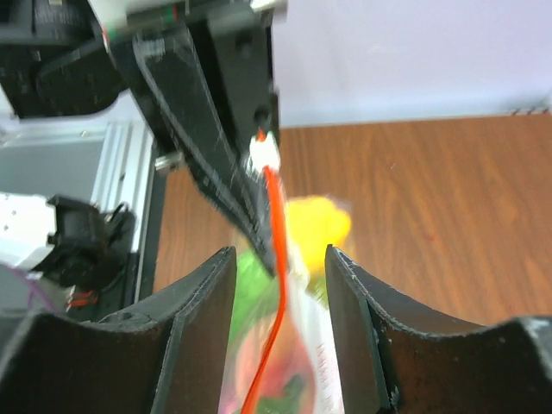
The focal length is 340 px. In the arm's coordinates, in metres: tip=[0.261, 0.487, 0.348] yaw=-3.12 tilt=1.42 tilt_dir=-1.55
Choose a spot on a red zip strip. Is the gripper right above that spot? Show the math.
Red zip strip: pixel (276, 216)
Where the gripper would land: (280, 273)
Gap right in the image ≈ -0.002 m
Gap up in the image ≈ 0.021 m
Image right, in the arm's axes = (cos(yaw), sin(yaw)) = (cos(-3.12), sin(-3.12)) = (-1.000, -0.022)
Image up, in the arm's axes = (-sin(yaw), cos(yaw)) = (0.022, -1.000)
Move = gap right × image right + gap up × image up = -0.002 × (-1.000, -0.022) + 0.021 × (0.022, -1.000) = (0.002, -0.021) m
Goal = tip + move = (0.261, 0.487) + (0.002, -0.021) = (0.263, 0.466) m
Distance to move = √(0.002² + (-0.021)²) = 0.021 m
Lined up (within 0.02 m)? 0.021 ≥ 0.02, so no
